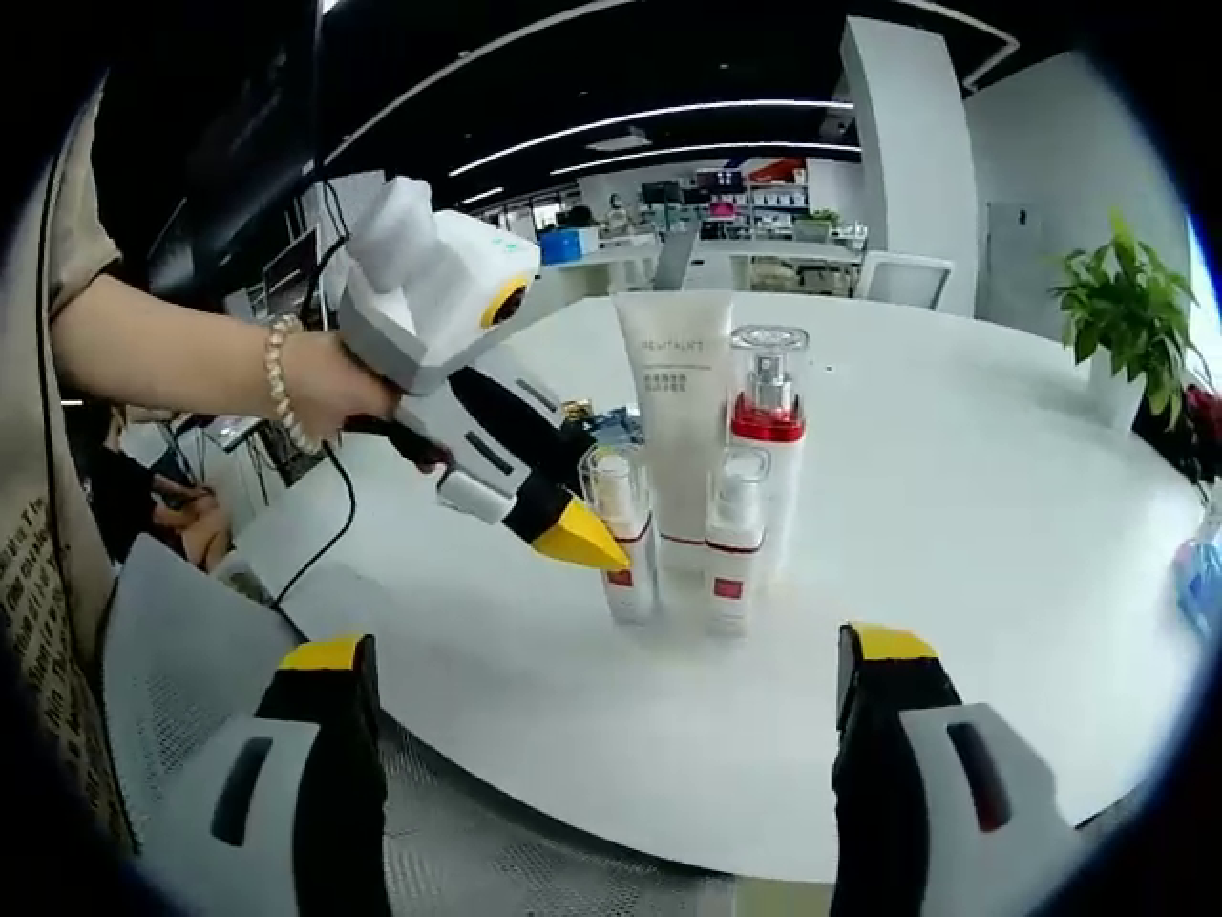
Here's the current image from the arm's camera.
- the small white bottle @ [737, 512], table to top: 0.119 m
